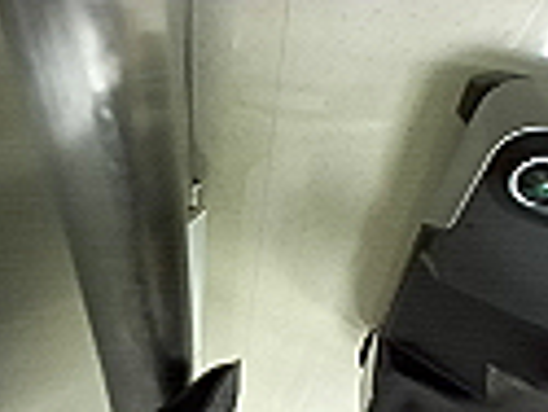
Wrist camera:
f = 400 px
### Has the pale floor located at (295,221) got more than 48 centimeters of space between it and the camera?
Yes.

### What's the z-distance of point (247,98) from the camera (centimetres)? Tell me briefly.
It's 80 centimeters away.

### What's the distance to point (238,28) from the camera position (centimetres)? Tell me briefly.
About 74 centimeters.

